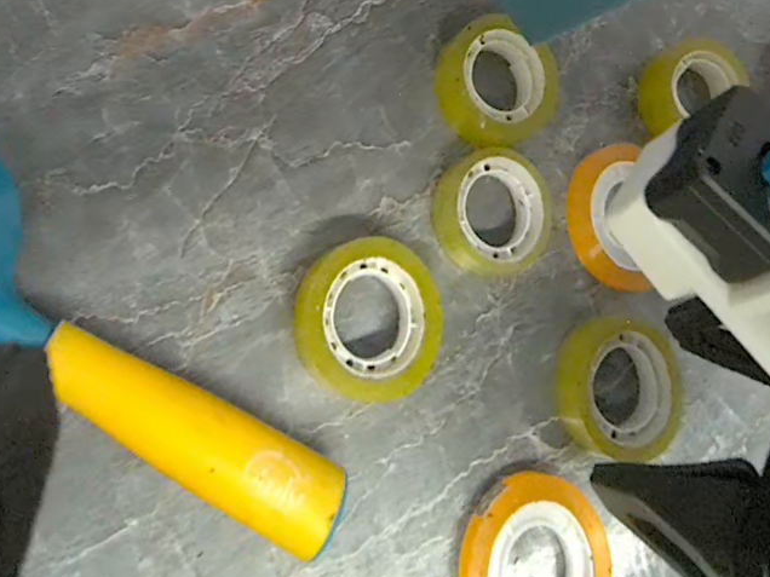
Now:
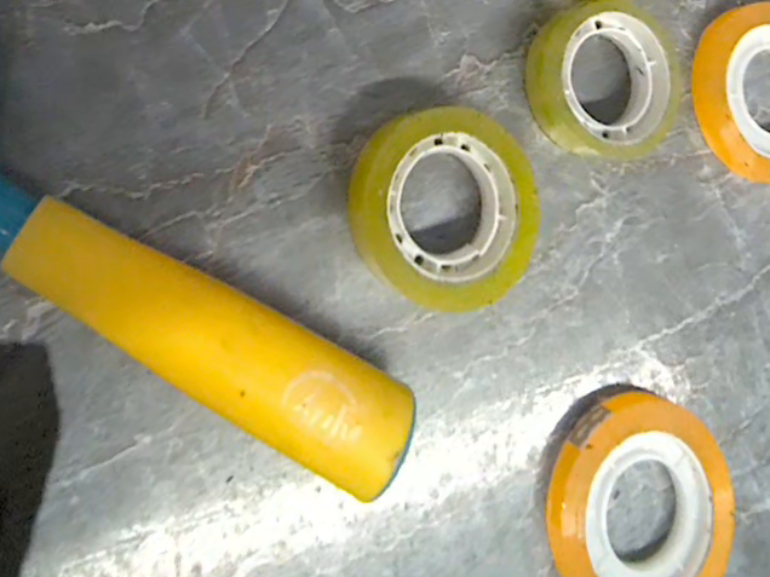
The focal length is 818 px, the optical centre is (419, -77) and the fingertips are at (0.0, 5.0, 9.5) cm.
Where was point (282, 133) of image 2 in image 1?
[241, 266]
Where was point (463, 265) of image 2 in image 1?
[384, 365]
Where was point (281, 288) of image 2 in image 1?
[241, 392]
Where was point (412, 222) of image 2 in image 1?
[344, 334]
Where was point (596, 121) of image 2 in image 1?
[488, 245]
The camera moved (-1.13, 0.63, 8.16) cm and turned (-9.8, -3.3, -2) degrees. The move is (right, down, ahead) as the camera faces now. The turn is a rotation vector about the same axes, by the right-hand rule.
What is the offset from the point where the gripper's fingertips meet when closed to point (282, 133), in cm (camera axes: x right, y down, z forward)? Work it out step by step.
In image 1: (241, 266)
Lens distortion: small, but non-square pixels can throw off triangulation
Depth ≈ 22.0 cm
Right of the camera ≈ -3.7 cm
Down from the camera ≈ 5.3 cm
From the fingertips = (right, down, depth) - fingertips = (-3.7, 5.3, 22.0) - (0.0, 5.0, 9.5) = (-3.7, 0.3, 12.5) cm
Would the fingertips close on that exact spot? no
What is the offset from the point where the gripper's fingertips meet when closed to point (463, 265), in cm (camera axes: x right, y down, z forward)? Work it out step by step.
In image 1: (384, 365)
Lens distortion: small, but non-square pixels can throw off triangulation
Depth ≈ 21.6 cm
Right of the camera ≈ 1.1 cm
Down from the camera ≈ 8.5 cm
From the fingertips = (right, down, depth) - fingertips = (1.1, 8.5, 21.6) - (0.0, 5.0, 9.5) = (1.1, 3.5, 12.1) cm
Would the fingertips close on that exact spot? no
